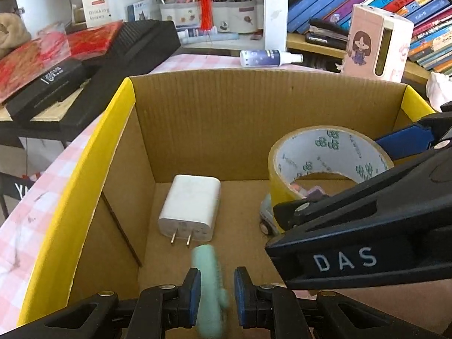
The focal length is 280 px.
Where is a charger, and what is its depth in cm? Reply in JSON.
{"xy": [188, 213], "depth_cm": 21.8}
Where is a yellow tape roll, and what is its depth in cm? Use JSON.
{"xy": [340, 150], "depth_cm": 19.2}
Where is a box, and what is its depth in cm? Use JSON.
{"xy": [380, 37], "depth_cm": 23.5}
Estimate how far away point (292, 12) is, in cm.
46.3
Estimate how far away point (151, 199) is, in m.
0.254
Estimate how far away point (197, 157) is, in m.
0.250
